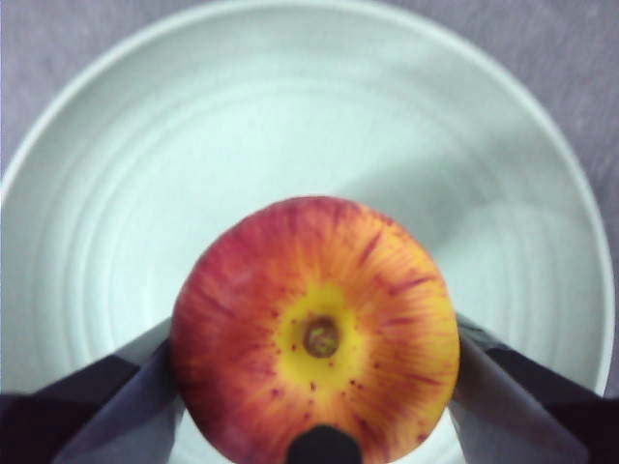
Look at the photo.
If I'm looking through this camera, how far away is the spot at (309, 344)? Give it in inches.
3.5 in.

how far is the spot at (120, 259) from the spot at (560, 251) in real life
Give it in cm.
roughly 16.5 cm

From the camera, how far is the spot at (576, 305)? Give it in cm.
Depth: 16.5 cm.

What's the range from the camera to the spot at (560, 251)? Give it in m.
Around 0.166 m.

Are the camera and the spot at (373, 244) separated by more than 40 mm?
Yep

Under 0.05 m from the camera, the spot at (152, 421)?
Nope

